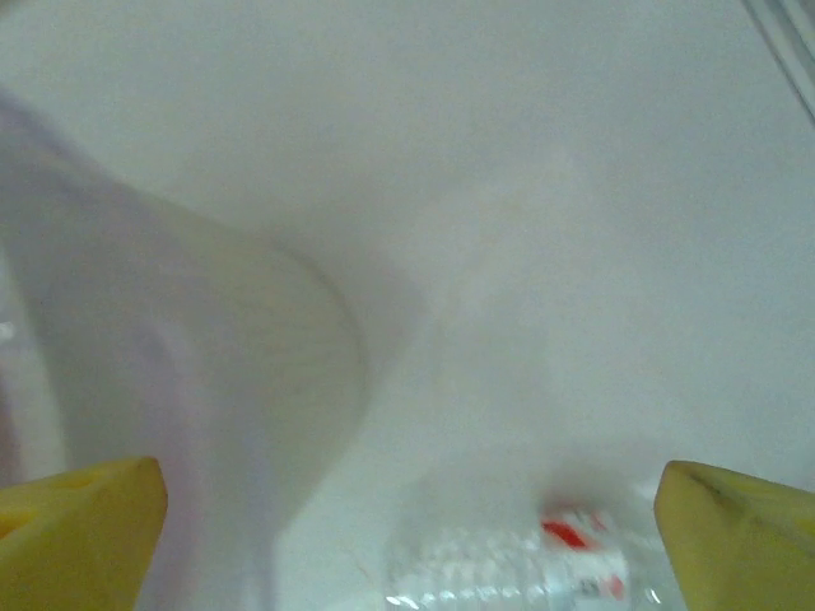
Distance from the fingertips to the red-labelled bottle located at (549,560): 11 in.
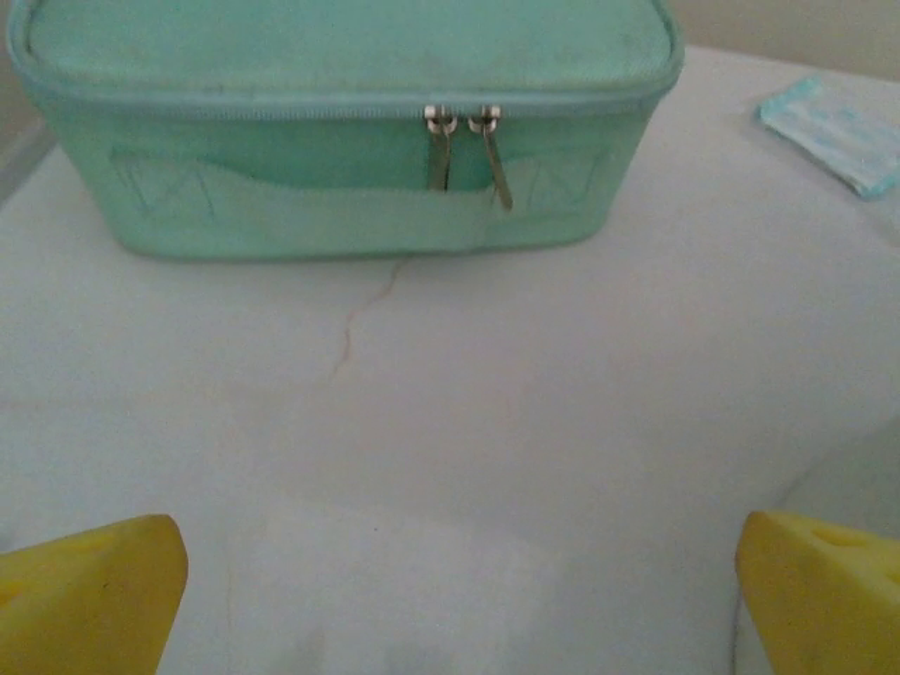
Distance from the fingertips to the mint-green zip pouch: 6 in.
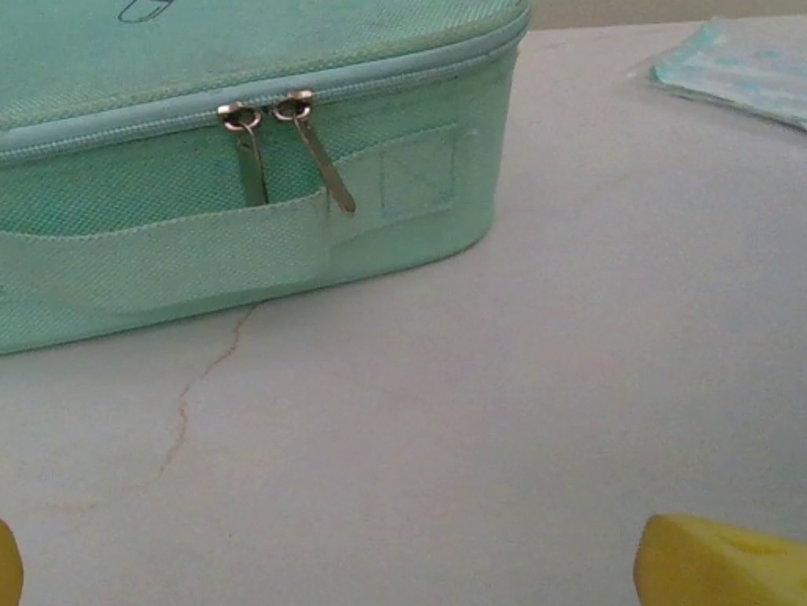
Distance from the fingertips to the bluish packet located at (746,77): 13 in.
